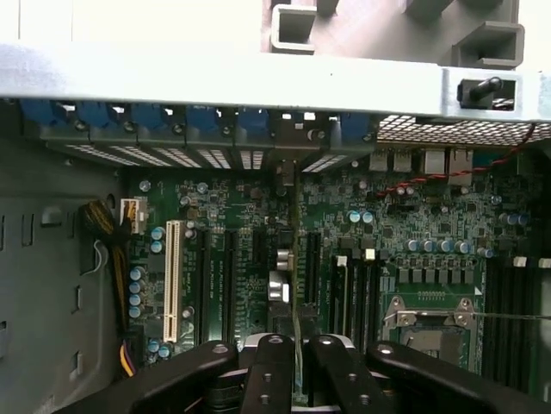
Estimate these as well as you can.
From the viewpoint of this photo, pixel [412, 319] is 0.260 meters away.
Weighing pixel [440, 226] against pixel [431, 101] for camera distance, the nearer is pixel [431, 101].
Subtracting the depth of pixel [51, 381] from that of pixel [508, 384] gives 0.098 meters.
Straight-line distance, pixel [51, 381] to pixel [431, 101]: 0.213 meters.
Seen from the camera, pixel [40, 332] lies at a depth of 0.160 meters.
